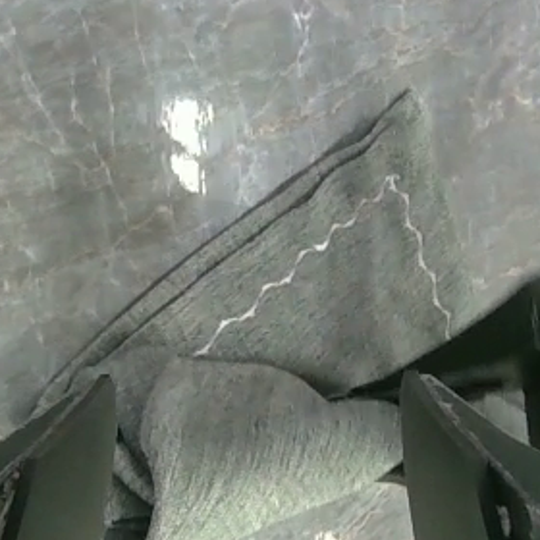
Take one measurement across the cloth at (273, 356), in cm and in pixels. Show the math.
Physical size ≈ 10.3 cm
Edge pixels: (195, 253), (368, 483)
Apparent size = √((368 - 195)² + (483 - 253)²) = 288 px
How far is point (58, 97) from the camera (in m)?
0.212
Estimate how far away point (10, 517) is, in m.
0.088
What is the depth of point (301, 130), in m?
0.276
